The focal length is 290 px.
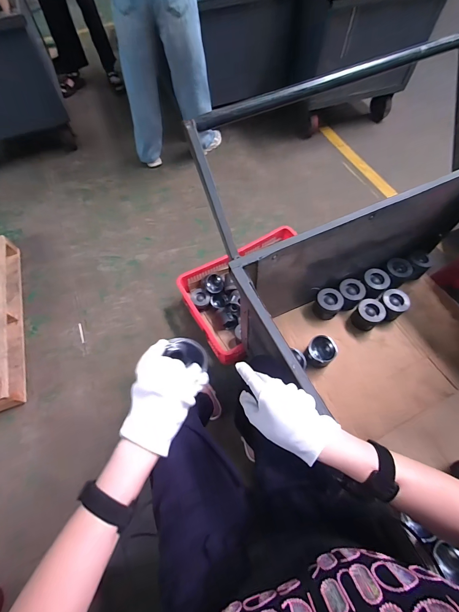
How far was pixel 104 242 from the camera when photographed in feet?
5.111

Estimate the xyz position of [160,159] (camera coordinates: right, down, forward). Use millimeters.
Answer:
(-435, -928, 1814)

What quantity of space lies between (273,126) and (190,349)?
1.973 m

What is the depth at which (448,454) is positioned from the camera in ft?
2.540

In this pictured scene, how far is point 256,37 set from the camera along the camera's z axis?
5.690 ft

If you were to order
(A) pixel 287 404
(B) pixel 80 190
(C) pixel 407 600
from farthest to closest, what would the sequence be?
(B) pixel 80 190
(A) pixel 287 404
(C) pixel 407 600

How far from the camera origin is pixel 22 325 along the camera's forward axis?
131.6 centimetres

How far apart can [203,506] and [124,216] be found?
154.4cm

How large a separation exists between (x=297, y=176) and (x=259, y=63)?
75.0cm

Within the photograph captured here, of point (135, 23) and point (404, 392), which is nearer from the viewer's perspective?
point (404, 392)

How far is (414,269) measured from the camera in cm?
100.1

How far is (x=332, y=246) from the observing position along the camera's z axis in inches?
30.10

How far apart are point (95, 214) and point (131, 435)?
62.53 inches

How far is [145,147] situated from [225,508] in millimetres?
1841

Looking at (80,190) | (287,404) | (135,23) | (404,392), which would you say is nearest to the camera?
(287,404)

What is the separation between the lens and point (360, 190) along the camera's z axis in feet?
5.472

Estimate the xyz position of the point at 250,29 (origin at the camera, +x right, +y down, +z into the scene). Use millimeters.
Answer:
(129, -1676, 1734)

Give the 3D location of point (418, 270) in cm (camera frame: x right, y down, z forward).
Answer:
(66.5, -12.4, 100.7)

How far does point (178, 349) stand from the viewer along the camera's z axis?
1.593ft

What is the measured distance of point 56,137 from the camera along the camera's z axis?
5.929 feet

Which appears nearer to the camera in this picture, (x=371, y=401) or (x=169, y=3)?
(x=371, y=401)

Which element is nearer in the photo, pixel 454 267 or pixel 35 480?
pixel 35 480

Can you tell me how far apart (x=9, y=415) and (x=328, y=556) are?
1292mm
